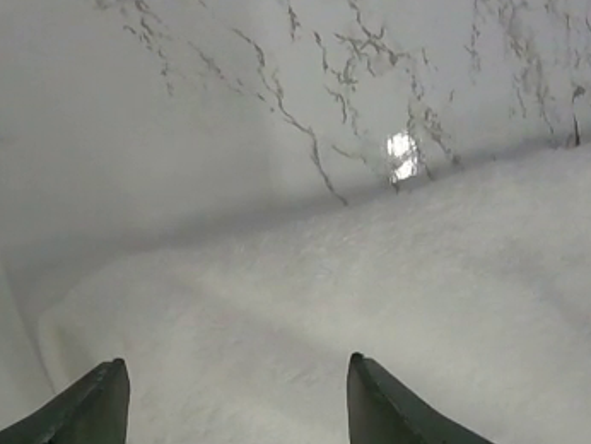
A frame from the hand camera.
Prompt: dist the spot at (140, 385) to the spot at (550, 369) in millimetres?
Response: 182 mm.

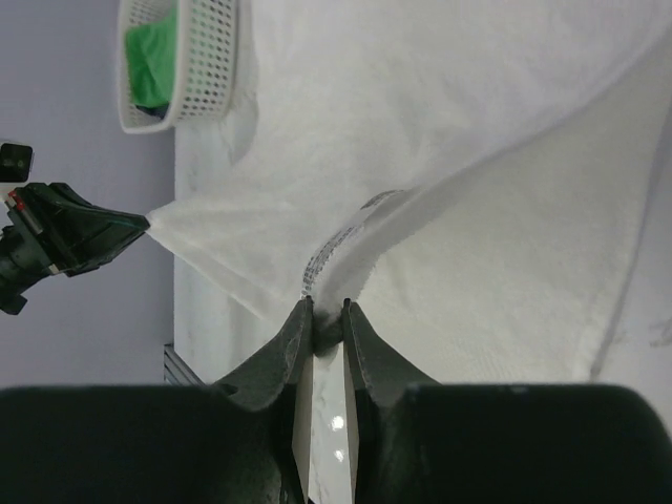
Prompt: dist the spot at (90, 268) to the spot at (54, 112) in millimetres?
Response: 443 mm.

